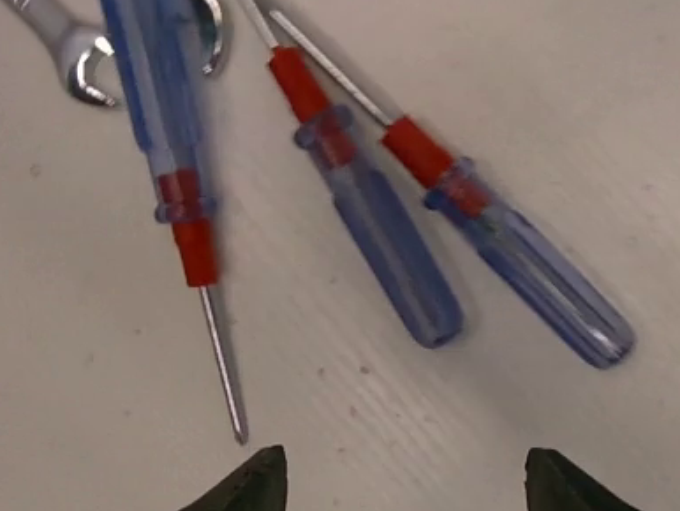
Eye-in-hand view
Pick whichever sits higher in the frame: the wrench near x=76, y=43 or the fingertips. The wrench near x=76, y=43
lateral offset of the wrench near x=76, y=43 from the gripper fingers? Left 106 millimeters
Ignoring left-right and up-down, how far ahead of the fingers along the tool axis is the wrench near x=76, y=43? 145 millimeters
